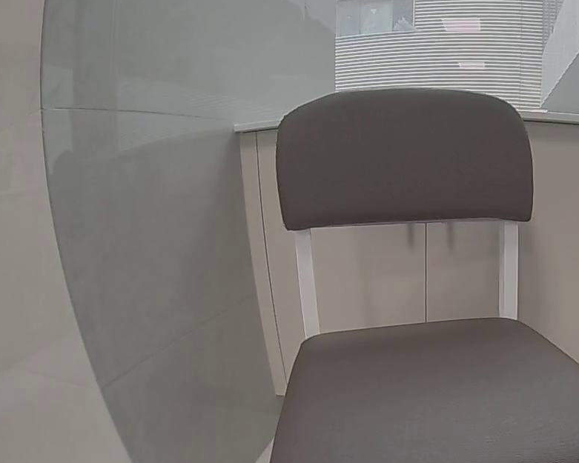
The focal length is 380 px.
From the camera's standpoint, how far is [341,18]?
1.446 m

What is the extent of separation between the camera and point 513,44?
117.2 centimetres

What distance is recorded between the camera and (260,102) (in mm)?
987

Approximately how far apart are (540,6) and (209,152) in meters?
1.211

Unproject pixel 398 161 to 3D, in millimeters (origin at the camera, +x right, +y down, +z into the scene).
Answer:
(150, -104, 546)

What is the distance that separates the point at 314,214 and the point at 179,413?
0.456 m

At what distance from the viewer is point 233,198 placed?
2.958 feet

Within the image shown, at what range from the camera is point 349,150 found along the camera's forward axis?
0.555m

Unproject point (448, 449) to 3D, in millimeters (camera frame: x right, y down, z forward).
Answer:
(121, 178, 261)

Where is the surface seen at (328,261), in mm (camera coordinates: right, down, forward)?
(86, 65, 871)

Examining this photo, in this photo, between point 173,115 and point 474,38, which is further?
point 474,38

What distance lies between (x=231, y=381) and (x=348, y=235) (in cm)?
41.7

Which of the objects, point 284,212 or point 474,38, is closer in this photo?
point 284,212

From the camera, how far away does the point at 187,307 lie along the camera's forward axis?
29.76 inches

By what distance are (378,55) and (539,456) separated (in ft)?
4.810

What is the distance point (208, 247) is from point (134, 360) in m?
0.271

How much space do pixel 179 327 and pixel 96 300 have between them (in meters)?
0.189

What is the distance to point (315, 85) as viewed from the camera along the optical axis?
1.248 metres

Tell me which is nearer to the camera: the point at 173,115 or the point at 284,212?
the point at 284,212

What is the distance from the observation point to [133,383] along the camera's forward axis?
2.047 feet

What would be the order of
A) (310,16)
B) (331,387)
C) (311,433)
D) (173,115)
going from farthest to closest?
(310,16), (173,115), (331,387), (311,433)

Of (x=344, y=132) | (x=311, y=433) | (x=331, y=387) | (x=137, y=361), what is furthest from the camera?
(x=137, y=361)

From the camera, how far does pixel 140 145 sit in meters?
0.673
